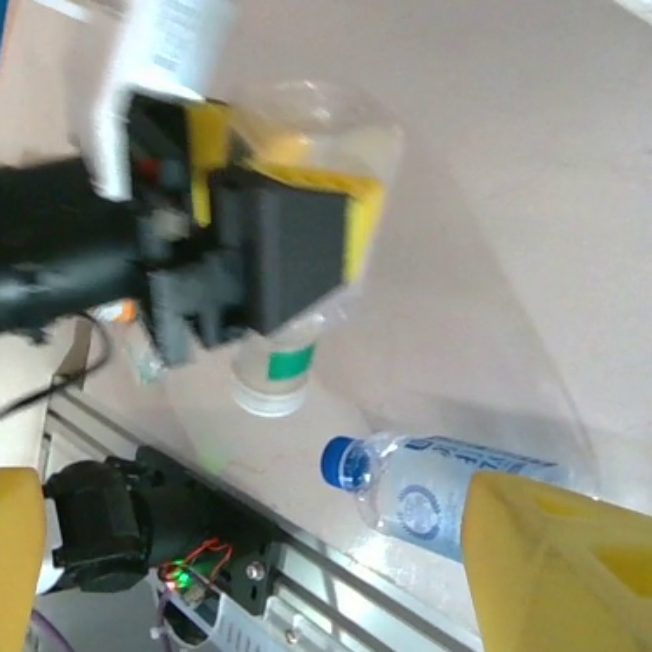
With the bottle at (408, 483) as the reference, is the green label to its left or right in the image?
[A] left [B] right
A
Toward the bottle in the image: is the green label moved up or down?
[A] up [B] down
B
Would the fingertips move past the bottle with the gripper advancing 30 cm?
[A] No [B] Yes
B
